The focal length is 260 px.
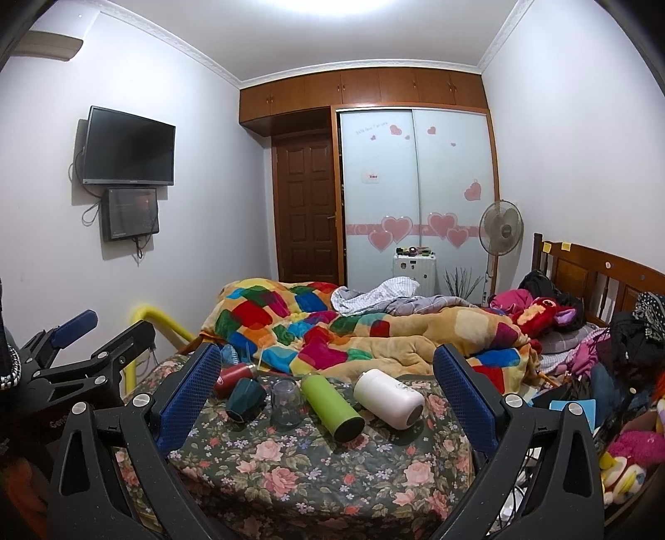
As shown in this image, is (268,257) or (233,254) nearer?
(233,254)

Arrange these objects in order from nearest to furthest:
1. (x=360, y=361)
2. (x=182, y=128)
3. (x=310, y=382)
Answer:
1. (x=310, y=382)
2. (x=360, y=361)
3. (x=182, y=128)

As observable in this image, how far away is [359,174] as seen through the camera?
2222 millimetres

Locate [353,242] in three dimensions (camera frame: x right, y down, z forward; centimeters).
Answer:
(27.5, -29.6, 238.4)

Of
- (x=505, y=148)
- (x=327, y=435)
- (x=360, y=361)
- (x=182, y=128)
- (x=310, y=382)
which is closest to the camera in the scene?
(x=327, y=435)

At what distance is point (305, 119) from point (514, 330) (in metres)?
2.66

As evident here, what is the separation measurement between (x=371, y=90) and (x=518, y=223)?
1739 millimetres

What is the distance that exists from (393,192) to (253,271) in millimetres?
1701

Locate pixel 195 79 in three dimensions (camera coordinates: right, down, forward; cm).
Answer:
(-108.2, -163.4, 148.7)

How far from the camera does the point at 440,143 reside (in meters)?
1.95

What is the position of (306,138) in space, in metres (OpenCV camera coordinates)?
(-0.221, -1.641, 2.804)

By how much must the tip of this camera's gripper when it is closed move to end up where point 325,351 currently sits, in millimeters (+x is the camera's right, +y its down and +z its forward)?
(3, 234, 751)

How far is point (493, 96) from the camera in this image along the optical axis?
1532 mm

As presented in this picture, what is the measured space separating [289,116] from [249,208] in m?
1.09

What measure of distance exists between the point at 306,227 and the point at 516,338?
263.5cm

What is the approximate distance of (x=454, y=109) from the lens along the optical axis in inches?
71.12

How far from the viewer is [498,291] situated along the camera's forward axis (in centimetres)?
203.6

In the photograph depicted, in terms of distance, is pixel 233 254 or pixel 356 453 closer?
pixel 356 453

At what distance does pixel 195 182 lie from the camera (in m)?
1.76

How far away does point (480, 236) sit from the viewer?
5.357 feet

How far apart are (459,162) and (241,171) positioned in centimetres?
216.5

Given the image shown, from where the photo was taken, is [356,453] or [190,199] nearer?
[356,453]

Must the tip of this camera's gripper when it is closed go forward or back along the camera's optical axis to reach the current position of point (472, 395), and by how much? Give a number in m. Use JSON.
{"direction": "back", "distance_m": 0.051}

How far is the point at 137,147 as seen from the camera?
1077 mm

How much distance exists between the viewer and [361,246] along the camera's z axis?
2.38 metres

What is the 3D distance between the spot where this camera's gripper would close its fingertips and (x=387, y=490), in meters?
0.36

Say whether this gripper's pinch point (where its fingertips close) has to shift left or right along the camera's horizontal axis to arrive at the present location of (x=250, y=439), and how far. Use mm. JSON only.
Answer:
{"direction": "left", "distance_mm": 147}
